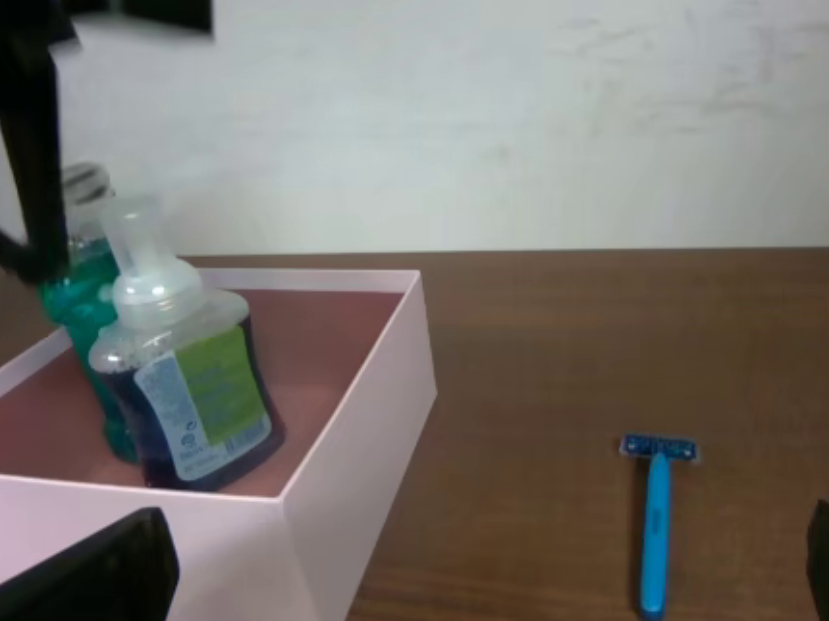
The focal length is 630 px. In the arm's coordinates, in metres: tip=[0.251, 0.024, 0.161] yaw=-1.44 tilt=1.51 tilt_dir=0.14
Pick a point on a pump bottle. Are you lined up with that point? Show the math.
Pump bottle: pixel (180, 384)
Where the gripper would land, going straight down: below the image
Gap right in the image ≈ -0.165 m
Gap up in the image ≈ 0.203 m
Image right, in the arm's axes = (cos(yaw), sin(yaw)) = (cos(-1.44), sin(-1.44)) = (0.130, -0.991)
Image up, in the arm's axes = (-sin(yaw), cos(yaw)) = (0.991, 0.130)
Move = gap right × image right + gap up × image up = -0.165 × (0.130, -0.991) + 0.203 × (0.991, 0.130) = (0.180, 0.190) m
Goal = tip + move = (0.251, 0.024) + (0.180, 0.190) = (0.431, 0.214) m
Distance to move = √(0.180² + 0.190²) = 0.262 m
Lined up (within 0.02 m)? 0.262 ≥ 0.02, so no
